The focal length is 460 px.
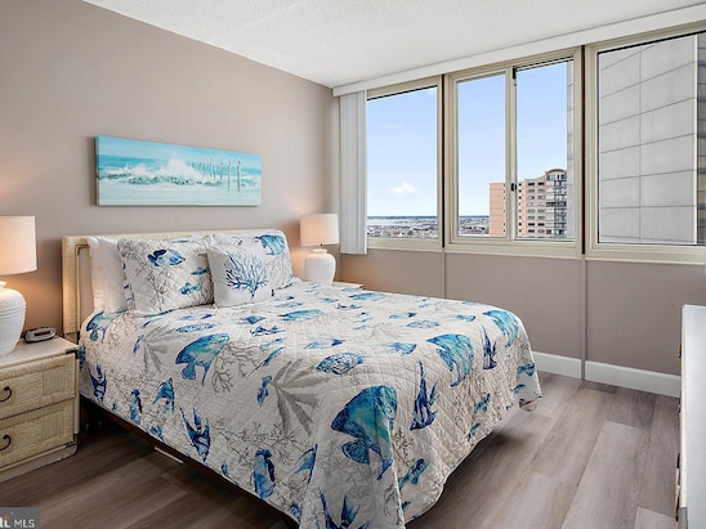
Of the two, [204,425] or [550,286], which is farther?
[550,286]

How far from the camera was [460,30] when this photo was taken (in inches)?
125

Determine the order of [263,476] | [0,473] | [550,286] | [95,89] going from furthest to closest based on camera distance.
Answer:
1. [550,286]
2. [95,89]
3. [0,473]
4. [263,476]

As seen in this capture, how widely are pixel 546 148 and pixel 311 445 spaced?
119 inches

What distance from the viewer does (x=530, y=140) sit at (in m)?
3.64

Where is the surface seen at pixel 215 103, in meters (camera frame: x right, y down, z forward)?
(-1.04, -1.22, 3.52)

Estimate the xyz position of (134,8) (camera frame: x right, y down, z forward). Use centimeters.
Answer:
(-133, -157, 284)

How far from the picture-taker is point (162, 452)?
2404 millimetres

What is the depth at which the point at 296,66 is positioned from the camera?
393 cm

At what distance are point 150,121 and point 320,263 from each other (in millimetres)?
1695

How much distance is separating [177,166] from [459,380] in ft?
8.00

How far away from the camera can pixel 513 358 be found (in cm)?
244

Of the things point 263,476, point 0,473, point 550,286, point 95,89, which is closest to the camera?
point 263,476

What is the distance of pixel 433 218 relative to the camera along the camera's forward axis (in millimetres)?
4193

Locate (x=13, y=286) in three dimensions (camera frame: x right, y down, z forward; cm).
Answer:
(-184, 12, 255)

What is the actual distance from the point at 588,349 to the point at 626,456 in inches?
47.3

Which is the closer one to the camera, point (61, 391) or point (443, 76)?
point (61, 391)

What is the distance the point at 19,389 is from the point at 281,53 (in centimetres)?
283

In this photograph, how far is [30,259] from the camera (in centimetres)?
228

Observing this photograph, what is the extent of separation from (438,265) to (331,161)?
1.50 metres

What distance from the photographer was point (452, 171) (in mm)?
4015

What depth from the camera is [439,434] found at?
5.83 feet

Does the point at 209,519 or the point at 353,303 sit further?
the point at 353,303
